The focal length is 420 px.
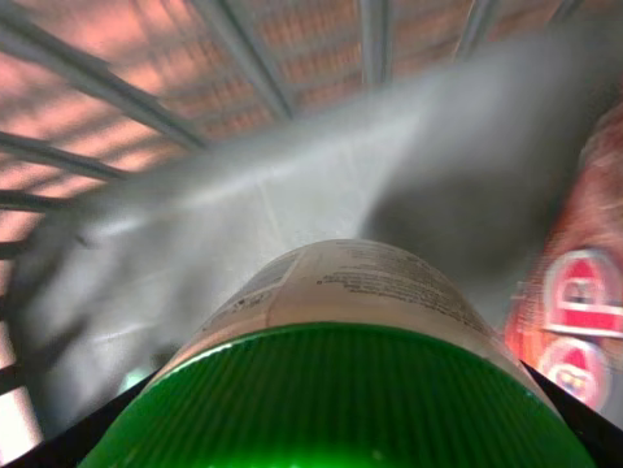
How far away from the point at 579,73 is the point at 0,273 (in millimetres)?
249

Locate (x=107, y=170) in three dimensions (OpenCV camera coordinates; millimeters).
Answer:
(-76, -24, 162)

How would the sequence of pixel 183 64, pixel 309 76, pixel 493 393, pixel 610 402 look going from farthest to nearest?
1. pixel 610 402
2. pixel 309 76
3. pixel 183 64
4. pixel 493 393

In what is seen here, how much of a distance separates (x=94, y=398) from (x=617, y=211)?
0.758 feet

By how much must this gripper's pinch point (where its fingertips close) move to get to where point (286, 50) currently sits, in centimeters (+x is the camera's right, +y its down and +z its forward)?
(-1.2, -8.4, 2.1)

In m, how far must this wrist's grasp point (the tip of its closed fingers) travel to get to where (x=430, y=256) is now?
0.094

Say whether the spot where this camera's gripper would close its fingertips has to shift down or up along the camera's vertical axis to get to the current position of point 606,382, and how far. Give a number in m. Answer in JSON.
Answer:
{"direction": "down", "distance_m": 0.022}

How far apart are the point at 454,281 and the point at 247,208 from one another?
0.093 metres

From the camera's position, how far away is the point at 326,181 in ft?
0.585

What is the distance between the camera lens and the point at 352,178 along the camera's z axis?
0.580ft

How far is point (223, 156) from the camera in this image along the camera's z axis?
0.179m

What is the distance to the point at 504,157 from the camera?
6.65 inches

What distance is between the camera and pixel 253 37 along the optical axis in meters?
0.106

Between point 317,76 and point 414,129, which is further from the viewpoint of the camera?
point 414,129

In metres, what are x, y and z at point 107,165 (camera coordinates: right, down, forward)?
(-0.074, -0.025, 0.157)

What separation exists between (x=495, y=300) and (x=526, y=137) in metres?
0.069

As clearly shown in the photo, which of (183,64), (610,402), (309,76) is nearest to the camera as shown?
(183,64)

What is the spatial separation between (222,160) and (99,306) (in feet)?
0.280

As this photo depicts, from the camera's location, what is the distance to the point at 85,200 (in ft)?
0.601

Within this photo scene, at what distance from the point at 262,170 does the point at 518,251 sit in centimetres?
11.2

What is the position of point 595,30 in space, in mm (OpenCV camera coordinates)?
(114, -82, 160)

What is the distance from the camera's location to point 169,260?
187mm

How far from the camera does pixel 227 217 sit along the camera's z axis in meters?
0.184

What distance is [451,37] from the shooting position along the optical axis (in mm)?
139

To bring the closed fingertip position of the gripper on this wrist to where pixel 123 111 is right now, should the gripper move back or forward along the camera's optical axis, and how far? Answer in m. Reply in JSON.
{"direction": "forward", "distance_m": 0.028}

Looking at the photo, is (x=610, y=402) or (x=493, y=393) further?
(x=610, y=402)
